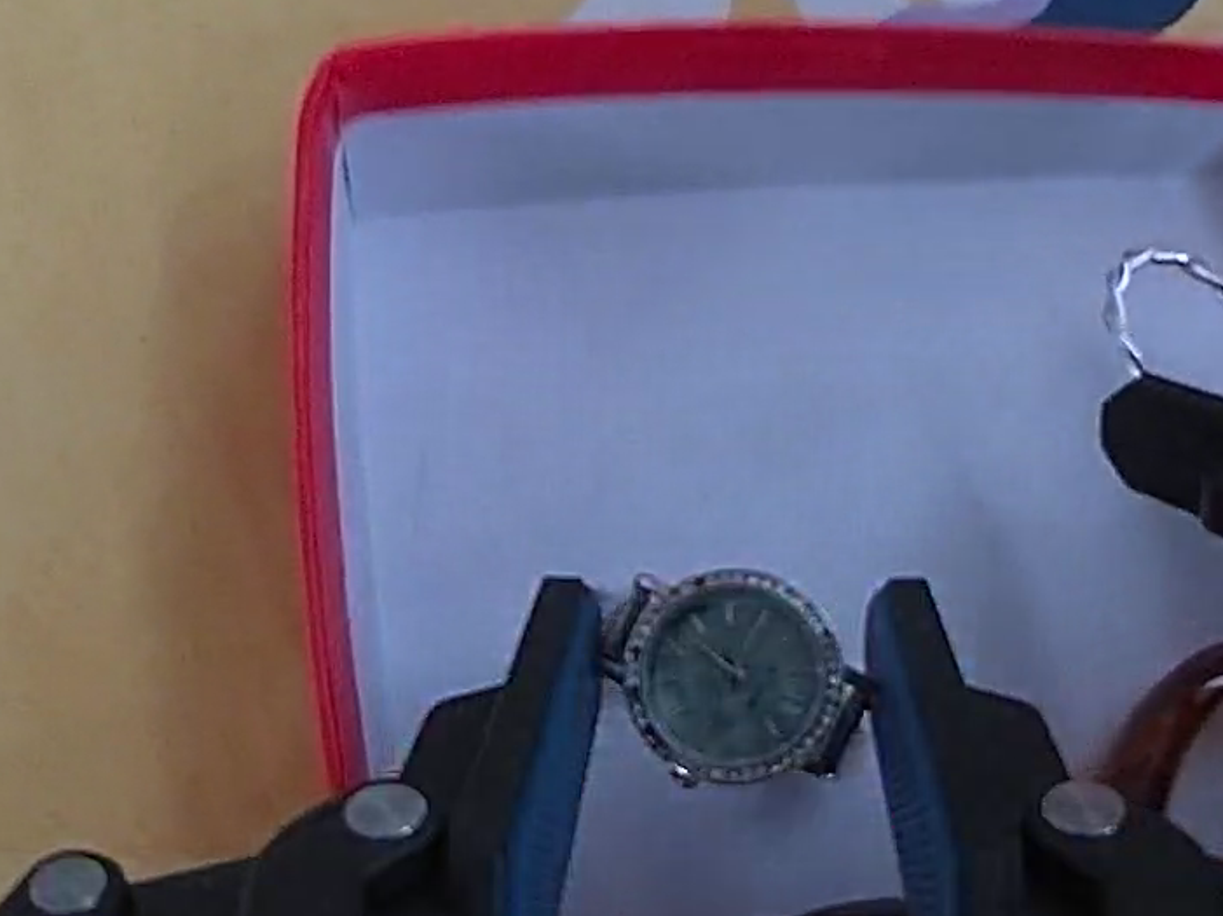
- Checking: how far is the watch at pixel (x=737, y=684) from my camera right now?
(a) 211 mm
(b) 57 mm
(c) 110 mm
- c
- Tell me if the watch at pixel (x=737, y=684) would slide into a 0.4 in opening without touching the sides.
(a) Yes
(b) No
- b
